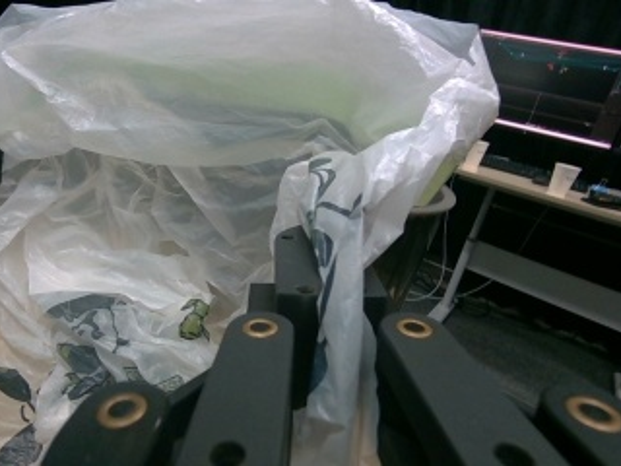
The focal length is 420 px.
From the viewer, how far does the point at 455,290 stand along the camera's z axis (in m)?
2.074

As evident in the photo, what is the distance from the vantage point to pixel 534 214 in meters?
1.935

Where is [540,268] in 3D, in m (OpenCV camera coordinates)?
(0.999, 0.157, 1.928)

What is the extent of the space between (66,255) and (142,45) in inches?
4.61

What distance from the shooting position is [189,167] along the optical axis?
20.3cm

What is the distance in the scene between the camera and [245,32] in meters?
0.177

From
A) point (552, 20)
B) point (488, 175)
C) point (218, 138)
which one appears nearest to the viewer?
point (218, 138)

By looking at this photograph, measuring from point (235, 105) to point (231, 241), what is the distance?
6.7cm

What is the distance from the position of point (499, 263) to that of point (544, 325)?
20.17 inches

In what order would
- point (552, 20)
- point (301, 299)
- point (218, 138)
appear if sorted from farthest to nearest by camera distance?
point (552, 20) > point (218, 138) > point (301, 299)

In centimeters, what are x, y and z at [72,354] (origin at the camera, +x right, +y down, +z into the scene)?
(-12.2, 6.2, 20.6)

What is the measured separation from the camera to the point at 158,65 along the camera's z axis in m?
0.186

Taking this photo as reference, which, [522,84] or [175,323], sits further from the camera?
[522,84]

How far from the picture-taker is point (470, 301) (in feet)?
7.532

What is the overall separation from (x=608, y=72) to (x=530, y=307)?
3.754 feet

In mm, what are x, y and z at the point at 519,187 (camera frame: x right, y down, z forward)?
(715, -157, 1516)

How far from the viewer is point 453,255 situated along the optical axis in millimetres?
2198

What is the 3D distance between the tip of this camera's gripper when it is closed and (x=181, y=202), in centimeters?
12.9

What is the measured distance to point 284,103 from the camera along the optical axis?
0.181 metres

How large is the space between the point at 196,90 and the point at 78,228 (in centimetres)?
10.2

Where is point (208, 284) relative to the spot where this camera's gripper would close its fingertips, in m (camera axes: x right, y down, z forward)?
(-0.053, 0.021, 0.108)

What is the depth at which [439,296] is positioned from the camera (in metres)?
2.252

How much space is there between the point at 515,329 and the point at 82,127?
7.616 feet

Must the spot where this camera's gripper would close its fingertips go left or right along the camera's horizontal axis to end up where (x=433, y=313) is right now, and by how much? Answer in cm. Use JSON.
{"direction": "right", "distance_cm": 56.8}

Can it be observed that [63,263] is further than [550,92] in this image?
No

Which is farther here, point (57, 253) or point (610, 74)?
point (610, 74)

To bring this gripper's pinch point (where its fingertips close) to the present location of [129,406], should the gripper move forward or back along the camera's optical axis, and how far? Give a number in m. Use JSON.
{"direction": "back", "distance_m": 0.057}
